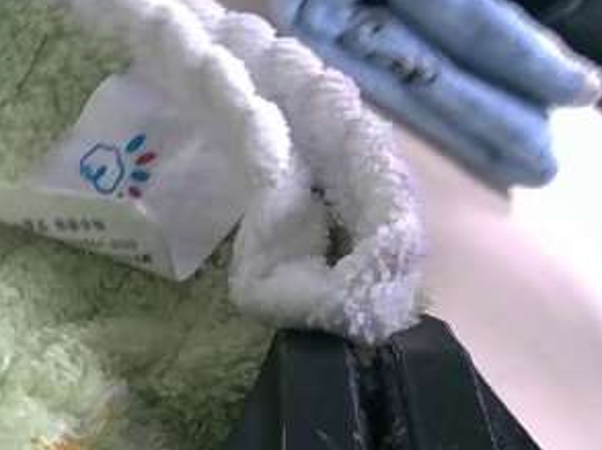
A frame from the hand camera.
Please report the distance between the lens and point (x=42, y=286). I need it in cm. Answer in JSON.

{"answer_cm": 10.8}

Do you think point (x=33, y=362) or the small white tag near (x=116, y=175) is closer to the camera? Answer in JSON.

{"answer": "point (x=33, y=362)"}

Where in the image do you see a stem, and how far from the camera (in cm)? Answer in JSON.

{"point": null, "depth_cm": null}

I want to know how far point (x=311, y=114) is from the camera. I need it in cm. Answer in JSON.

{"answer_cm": 10.5}

